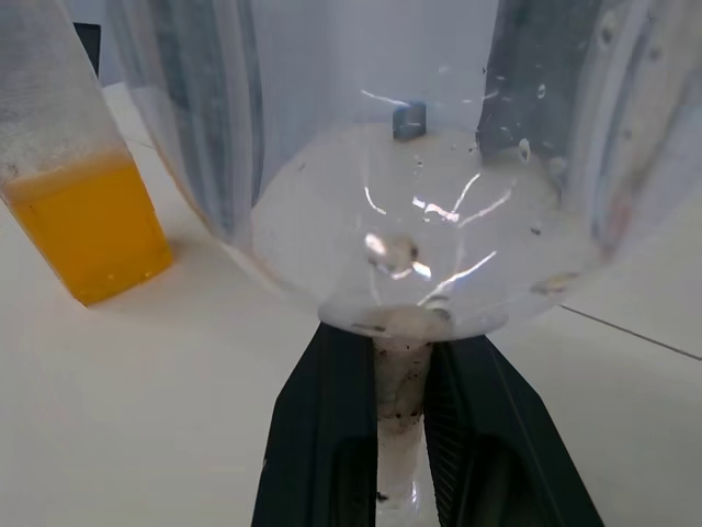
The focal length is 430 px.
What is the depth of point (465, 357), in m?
0.069
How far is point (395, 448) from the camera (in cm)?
8.4
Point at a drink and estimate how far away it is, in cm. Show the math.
Position in the image: (86, 214)
Edge pixels: (63, 167), (116, 293)
Size in the image = √((116 − 63)² + (293 − 167)²) = 137 px
Actual size ≈ 6.9 cm
Distance = focal length × actual size ÷ size in the image = 430 × 6.9 ÷ 137 = 21.7 cm
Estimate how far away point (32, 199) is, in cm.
18.7
